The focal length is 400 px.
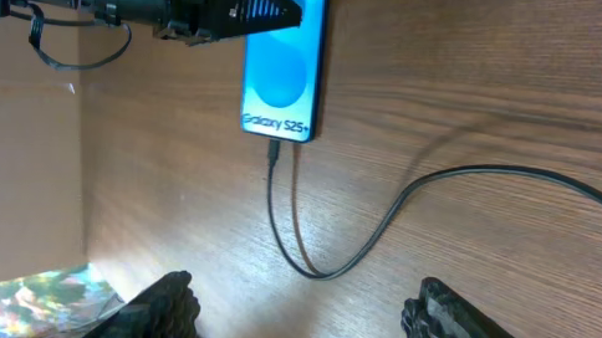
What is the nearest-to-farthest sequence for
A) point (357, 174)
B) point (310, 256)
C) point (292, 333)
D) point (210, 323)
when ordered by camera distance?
point (357, 174) < point (310, 256) < point (292, 333) < point (210, 323)

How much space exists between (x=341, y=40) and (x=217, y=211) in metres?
0.260

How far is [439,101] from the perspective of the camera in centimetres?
26.4

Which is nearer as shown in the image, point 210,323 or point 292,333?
point 292,333

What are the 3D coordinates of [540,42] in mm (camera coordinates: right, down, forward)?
(132, -70, 216)

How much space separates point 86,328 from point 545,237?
2.560 m

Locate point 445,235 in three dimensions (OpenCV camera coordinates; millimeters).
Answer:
(97, 44, 270)

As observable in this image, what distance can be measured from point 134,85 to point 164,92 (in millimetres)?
109

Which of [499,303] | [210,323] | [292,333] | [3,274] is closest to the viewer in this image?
[499,303]

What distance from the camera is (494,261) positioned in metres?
0.248

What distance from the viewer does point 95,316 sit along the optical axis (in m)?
2.328

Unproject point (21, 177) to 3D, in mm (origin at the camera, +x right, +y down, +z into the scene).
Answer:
(-557, 15, 808)

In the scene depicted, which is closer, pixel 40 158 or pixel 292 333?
pixel 292 333

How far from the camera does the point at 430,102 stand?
10.56 inches

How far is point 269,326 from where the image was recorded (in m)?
0.427

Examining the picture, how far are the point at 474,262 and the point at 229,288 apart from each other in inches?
11.99

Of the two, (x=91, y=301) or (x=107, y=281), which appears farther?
(x=91, y=301)

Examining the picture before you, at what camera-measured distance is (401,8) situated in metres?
0.277

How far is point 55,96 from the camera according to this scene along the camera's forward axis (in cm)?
83.3

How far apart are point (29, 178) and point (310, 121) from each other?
73.3 centimetres

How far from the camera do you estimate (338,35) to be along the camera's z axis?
0.321m

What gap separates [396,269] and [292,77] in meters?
0.178

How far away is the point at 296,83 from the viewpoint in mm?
346
